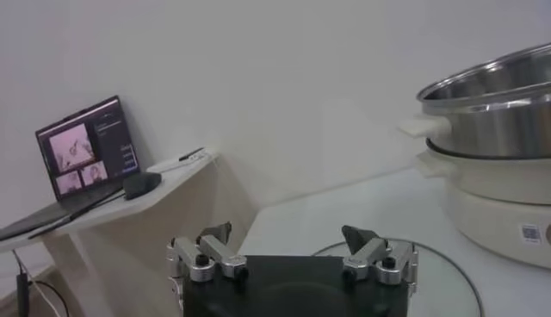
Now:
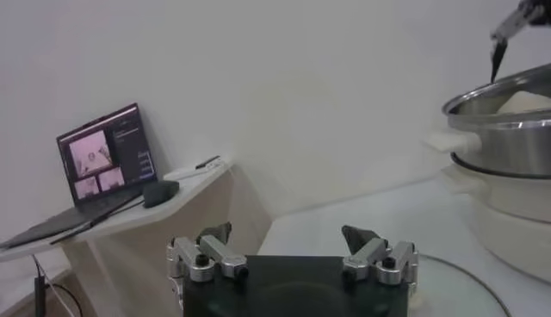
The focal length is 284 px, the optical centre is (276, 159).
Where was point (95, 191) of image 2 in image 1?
[78, 186]
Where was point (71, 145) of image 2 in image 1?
[51, 139]
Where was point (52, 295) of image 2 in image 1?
[35, 292]
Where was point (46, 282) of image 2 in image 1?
[28, 279]
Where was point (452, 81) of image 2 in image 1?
[431, 70]
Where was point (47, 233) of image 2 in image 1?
[27, 228]
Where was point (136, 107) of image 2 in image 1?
[117, 99]
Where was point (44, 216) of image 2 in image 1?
[25, 213]
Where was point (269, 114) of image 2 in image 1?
[252, 105]
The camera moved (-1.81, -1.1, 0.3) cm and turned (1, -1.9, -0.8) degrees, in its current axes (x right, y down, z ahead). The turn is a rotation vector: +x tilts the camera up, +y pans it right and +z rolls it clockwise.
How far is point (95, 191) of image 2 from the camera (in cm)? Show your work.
In image 1: (78, 186)
Lens distortion: small
Corrected for the turn = (78, 186) rotated by (-1, 1.9, 0.8) degrees = (91, 188)
Disparity in x = 91 - 95 = -4 px, too small to triangulate
Depth by eye ~ 92.2 cm
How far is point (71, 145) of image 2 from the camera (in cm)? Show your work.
In image 1: (51, 139)
Lens distortion: small
Corrected for the turn = (51, 139) rotated by (-1, 1.9, 0.8) degrees = (66, 141)
Disparity in x = 66 - 71 = -5 px, too small to triangulate
Depth by eye ~ 93.0 cm
